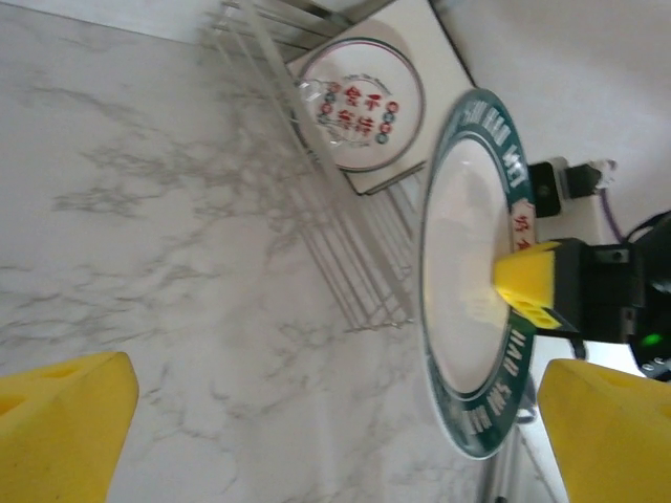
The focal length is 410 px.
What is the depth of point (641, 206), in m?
0.633
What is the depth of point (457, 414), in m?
0.181
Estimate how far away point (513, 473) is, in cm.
71.6
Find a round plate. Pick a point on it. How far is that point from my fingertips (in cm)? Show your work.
Where the fingertips would meet: at (338, 377), depth: about 9.5 cm
Round plate: at (478, 219), depth: about 23.6 cm
Ahead = object depth - fingertip depth = 23.6 - 9.5 = 14.1 cm
Right of the fingertips: about 8.2 cm
Down from the fingertips: about -4.7 cm
Total distance = sqrt(ahead^2 + right^2 + down^2) = sqrt(14.1^2 + 8.2^2 + (-4.7)^2) = 17.0 cm
